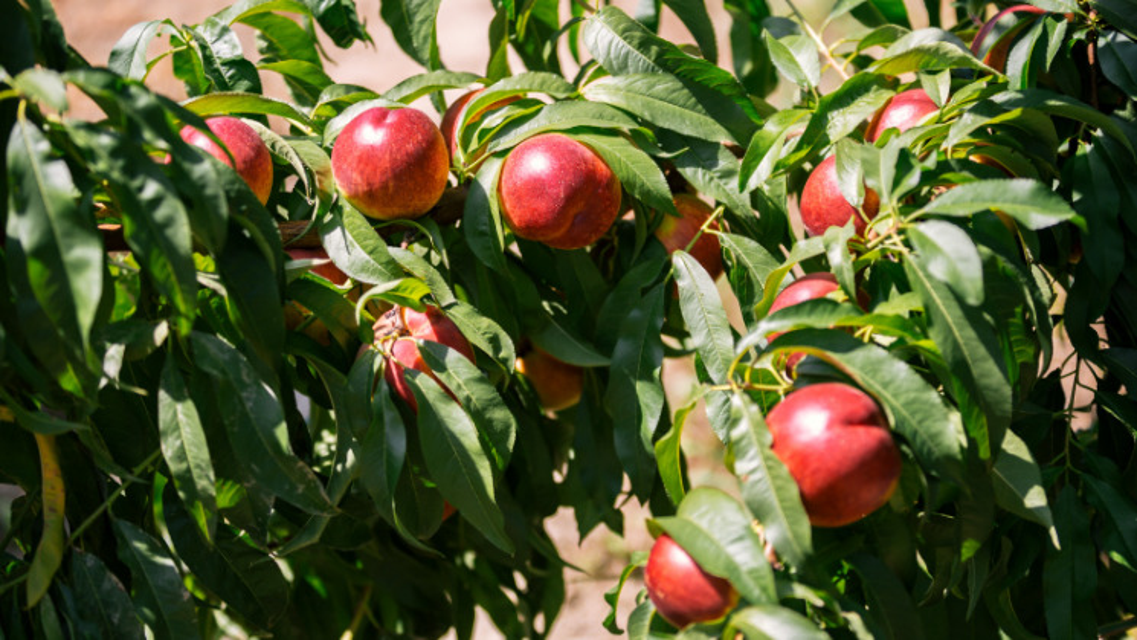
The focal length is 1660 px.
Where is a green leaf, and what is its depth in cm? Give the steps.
Location: (55, 234)
Opposite edges: (22, 118), (80, 359)
Span in the image = √((80 - 22)² + (359 - 118)²) = 248 px
True span ≈ 11.7 cm
Distance from the camera = focal length × true span / span in the image = 1660 × 11.7 / 248 = 78.3 cm
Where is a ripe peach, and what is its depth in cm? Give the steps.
Location: (835, 451)
Opposite edges: (803, 388), (867, 513)
Span in the image = √((867 - 803)² + (513 - 388)²) = 140 px
True span ≈ 7.2 cm
Distance from the camera = focal length × true span / span in the image = 1660 × 7.2 / 140 = 85.4 cm
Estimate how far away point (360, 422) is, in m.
0.956
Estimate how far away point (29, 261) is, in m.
0.778
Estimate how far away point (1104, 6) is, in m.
1.031
